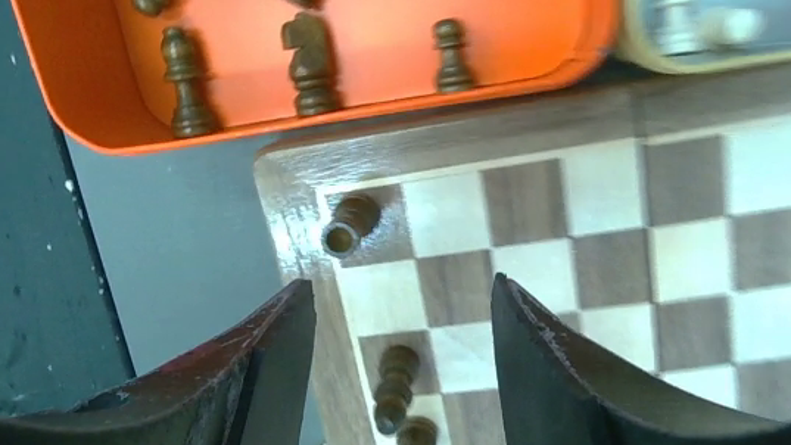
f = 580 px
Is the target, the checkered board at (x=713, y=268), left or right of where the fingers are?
right
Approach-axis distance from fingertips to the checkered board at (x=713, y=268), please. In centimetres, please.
4.2
